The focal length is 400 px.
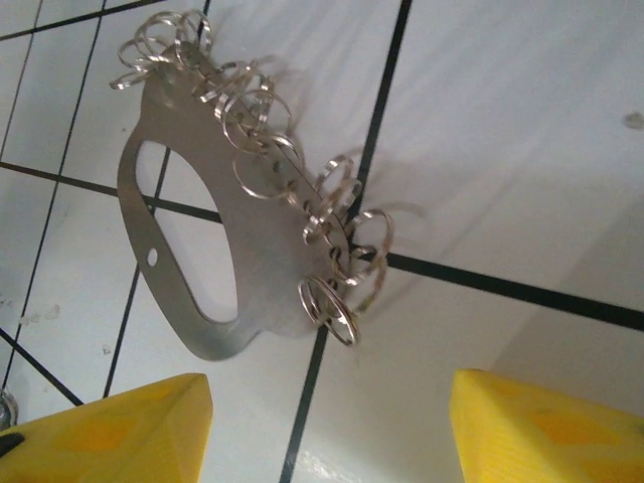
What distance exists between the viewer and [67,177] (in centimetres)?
22.4

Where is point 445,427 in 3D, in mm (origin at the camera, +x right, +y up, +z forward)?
(30, -44, 97)

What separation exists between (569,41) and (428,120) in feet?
0.120

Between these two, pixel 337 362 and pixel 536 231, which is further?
pixel 337 362

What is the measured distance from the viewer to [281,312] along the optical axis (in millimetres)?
128

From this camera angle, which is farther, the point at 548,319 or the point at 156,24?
the point at 156,24

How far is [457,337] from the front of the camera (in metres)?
0.098

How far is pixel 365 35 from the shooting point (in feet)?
0.416

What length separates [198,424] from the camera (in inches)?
3.38

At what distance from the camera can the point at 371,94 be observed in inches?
4.82

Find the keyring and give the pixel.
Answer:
(206,252)

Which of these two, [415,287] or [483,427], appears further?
[415,287]

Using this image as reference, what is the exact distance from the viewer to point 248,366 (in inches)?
5.23

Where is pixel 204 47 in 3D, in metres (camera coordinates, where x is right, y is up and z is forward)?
(-0.051, 0.086, 0.171)

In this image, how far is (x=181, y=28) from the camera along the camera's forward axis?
0.604 feet

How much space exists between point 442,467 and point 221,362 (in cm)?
7.9

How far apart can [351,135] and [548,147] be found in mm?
55

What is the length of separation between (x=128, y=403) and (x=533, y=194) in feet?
0.323
